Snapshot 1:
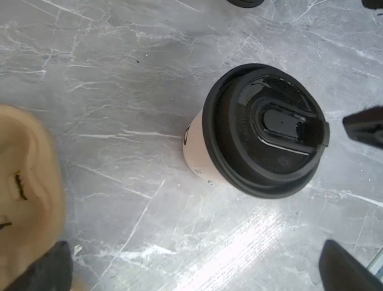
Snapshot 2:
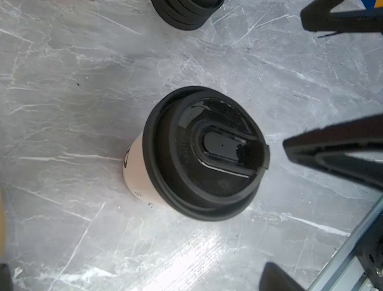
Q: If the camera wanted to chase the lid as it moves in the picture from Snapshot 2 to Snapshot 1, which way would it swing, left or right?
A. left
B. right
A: B
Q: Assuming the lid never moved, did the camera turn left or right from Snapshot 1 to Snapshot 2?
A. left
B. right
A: B
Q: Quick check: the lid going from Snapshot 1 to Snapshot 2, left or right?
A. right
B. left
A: B
